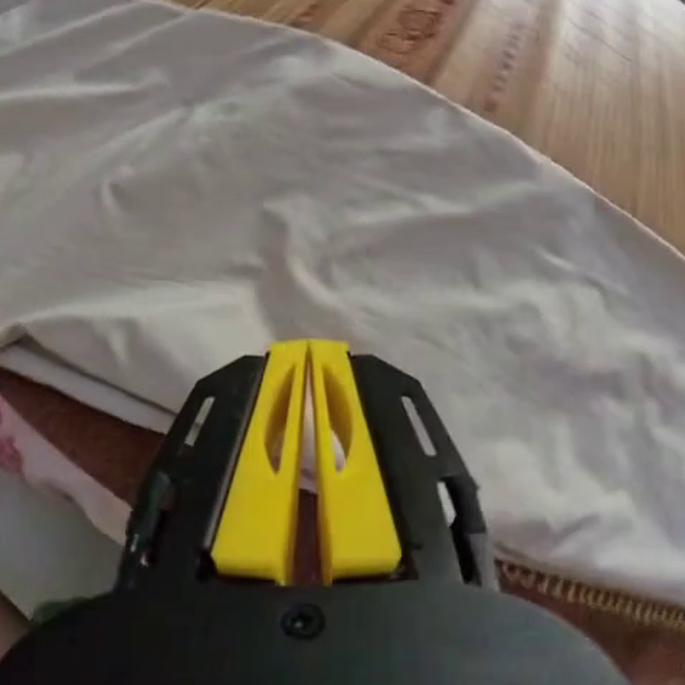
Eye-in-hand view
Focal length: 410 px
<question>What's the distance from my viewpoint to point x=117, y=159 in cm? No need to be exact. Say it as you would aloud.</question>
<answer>forty-four centimetres</answer>
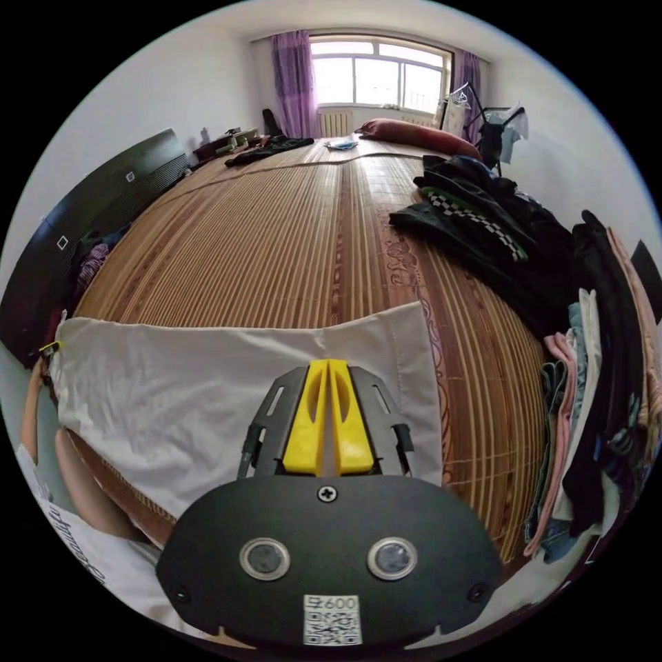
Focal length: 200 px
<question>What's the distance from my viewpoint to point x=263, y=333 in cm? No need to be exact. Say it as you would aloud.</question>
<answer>forty-four centimetres</answer>
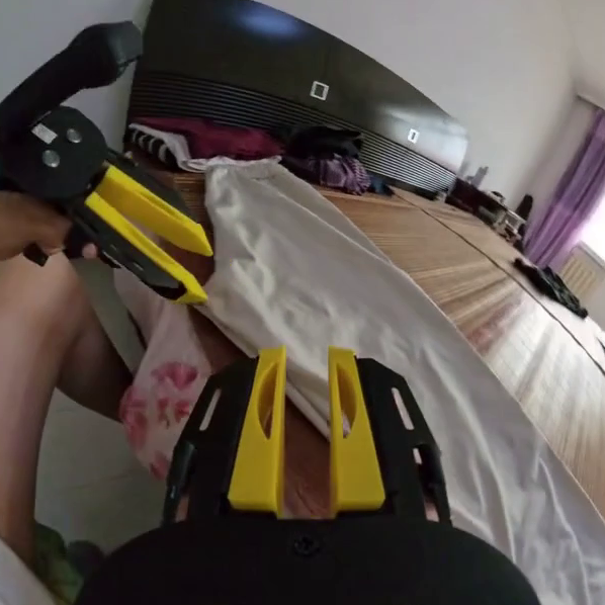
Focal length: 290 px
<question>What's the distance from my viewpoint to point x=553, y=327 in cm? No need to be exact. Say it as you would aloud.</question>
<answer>one hundred thirty-two centimetres</answer>
